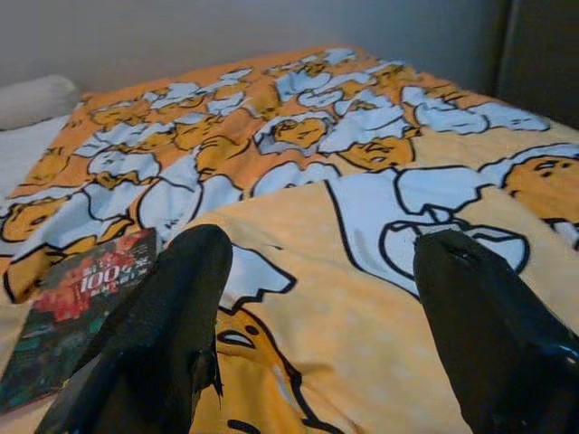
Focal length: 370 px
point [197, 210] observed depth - 20 inches.
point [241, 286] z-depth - 12 inches.
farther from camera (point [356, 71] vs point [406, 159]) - Point [356, 71].
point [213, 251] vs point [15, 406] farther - Point [15, 406].
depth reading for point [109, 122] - 37 inches.
